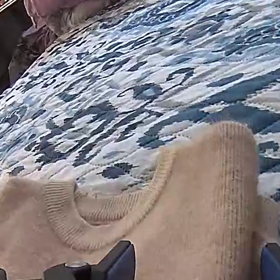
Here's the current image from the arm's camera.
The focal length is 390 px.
**depth of the quilt at <149, 75>**
Around 48.9 cm

**Q: distance between the quilt at <149, 75> and the spot at pixel <125, 58>?**
Around 13.2 cm

**What's the range from the camera to the spot at pixel <184, 68>?**
Around 44.5 cm

**Can you tell how far the spot at pixel <125, 58> is from the camera?**
Around 60.7 cm

**Tell me the distance from the viewpoint to the spot at pixel <273, 122>.**
Around 27.8 cm

